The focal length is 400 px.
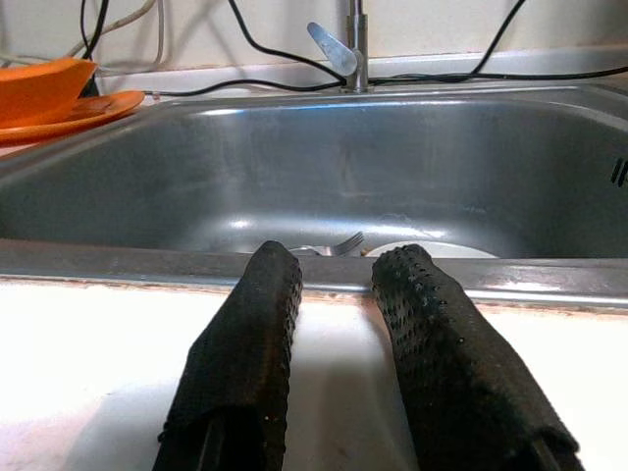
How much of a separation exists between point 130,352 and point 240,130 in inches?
16.67

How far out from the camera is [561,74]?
0.503m

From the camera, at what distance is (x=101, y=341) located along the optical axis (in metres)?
0.115

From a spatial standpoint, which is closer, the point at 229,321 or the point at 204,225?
the point at 229,321

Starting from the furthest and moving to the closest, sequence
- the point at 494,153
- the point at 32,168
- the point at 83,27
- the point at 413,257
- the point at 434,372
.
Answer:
1. the point at 83,27
2. the point at 494,153
3. the point at 32,168
4. the point at 413,257
5. the point at 434,372

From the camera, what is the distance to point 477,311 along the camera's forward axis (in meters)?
0.072

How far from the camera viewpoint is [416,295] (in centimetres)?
7.9

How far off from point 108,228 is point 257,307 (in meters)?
0.372

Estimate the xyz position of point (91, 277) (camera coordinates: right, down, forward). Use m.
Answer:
(-0.077, 0.016, 0.135)

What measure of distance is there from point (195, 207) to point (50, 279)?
0.377 meters

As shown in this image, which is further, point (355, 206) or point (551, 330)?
point (355, 206)

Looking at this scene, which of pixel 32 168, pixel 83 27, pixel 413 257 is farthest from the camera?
pixel 83 27

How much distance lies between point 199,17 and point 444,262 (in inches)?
23.21

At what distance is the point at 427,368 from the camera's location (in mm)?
71

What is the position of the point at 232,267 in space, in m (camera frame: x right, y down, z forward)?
(-0.028, 0.012, 0.131)

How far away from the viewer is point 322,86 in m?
0.550

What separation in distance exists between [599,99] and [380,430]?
442 mm

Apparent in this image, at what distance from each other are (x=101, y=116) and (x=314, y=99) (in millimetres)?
243

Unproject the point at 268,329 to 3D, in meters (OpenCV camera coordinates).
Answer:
(-0.008, 0.017, 0.069)

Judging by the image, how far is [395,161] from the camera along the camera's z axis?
0.487 meters

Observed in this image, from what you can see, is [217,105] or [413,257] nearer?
[413,257]

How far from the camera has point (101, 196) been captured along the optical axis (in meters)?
0.386

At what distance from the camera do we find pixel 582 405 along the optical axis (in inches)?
3.29
